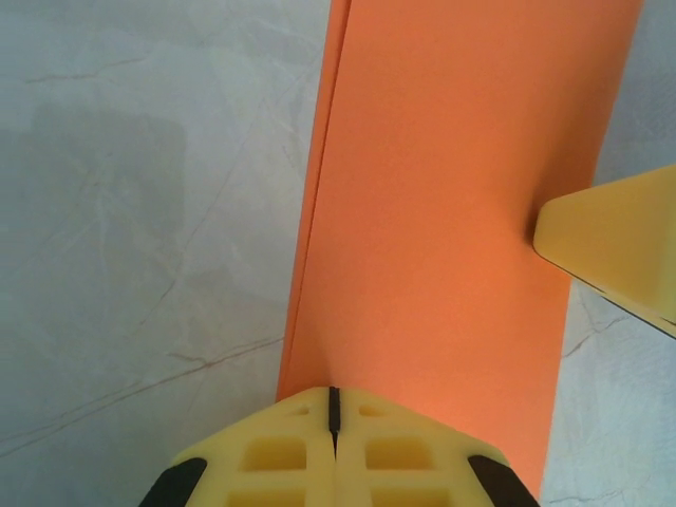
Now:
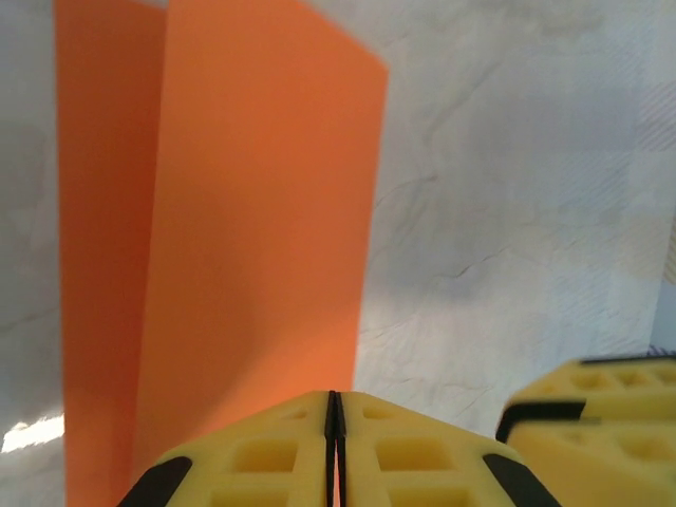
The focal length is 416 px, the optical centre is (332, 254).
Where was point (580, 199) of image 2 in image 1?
out of view
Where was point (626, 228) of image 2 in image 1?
out of view
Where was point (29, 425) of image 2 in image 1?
out of view
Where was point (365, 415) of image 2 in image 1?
on the gripper
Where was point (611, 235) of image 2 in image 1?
out of view
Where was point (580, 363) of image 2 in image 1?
out of view
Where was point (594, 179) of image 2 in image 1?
out of view
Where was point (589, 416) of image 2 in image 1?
out of view
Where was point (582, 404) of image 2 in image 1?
out of view
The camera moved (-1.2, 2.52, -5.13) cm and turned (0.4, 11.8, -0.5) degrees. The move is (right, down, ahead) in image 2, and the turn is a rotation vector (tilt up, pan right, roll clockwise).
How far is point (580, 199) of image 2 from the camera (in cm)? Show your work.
In image 1: out of view, so can't triangulate
Estimated depth ~ 29.3 cm
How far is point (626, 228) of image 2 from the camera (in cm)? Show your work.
In image 1: out of view, so can't triangulate
Estimated depth ~ 37.8 cm
